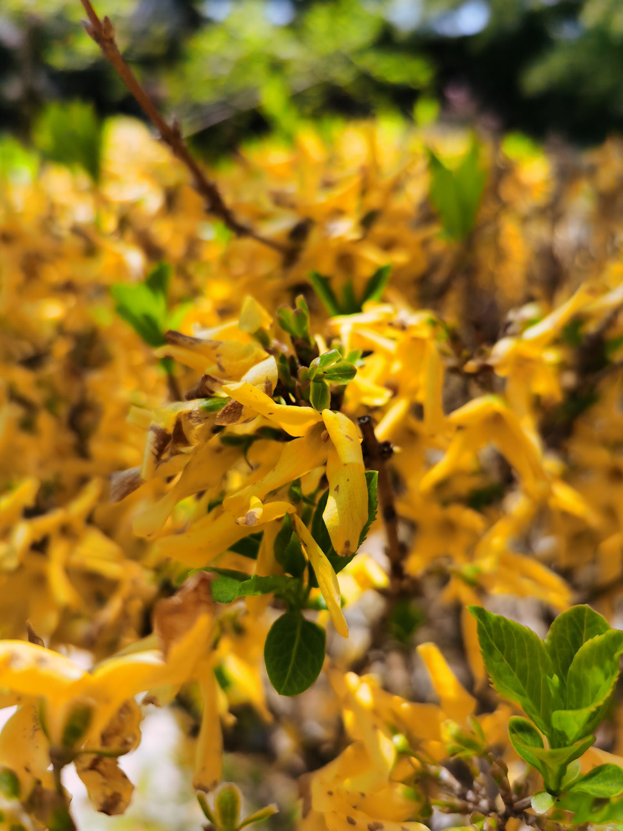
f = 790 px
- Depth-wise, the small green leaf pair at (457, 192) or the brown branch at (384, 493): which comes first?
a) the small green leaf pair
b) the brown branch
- b
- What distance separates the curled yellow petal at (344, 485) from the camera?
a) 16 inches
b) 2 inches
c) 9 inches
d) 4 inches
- d
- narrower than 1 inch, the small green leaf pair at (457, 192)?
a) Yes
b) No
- a
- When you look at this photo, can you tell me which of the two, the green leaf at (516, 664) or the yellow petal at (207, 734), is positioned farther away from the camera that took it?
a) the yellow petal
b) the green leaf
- a
